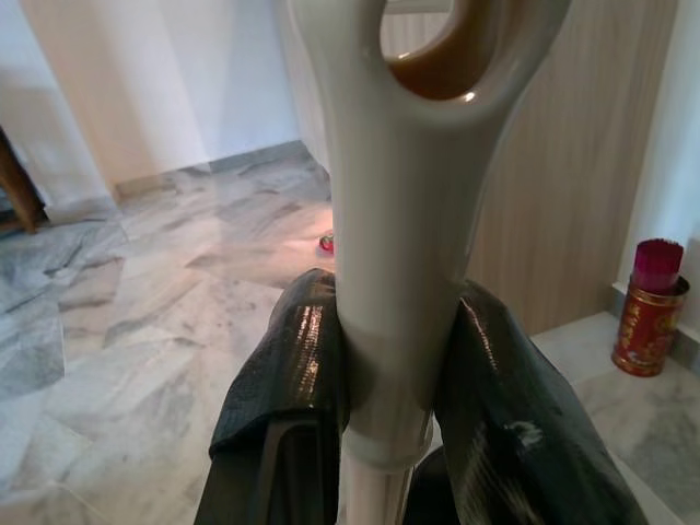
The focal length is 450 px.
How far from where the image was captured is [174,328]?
4.371 feet

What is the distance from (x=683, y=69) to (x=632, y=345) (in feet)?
1.783

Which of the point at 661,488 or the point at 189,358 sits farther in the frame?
the point at 189,358

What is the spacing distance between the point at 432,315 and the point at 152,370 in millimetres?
1282

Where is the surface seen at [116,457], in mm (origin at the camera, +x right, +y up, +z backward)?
(-515, -428, -974)

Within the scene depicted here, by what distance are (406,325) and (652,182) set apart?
1.075m

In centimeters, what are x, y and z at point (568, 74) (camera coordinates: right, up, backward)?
(39.3, 34.0, -79.9)

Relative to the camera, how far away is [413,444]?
0.097 metres

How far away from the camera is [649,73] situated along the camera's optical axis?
0.843 meters

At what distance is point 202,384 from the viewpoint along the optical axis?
1123 mm

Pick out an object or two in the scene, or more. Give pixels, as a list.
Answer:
- broom handle [411,218]

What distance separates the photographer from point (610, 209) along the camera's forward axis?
969mm

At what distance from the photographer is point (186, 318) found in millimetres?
1367

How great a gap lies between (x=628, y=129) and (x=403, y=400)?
1013 mm

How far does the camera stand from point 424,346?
72mm

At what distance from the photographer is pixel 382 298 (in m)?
0.065

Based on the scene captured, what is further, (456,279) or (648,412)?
(648,412)

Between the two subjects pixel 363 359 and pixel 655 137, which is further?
pixel 655 137
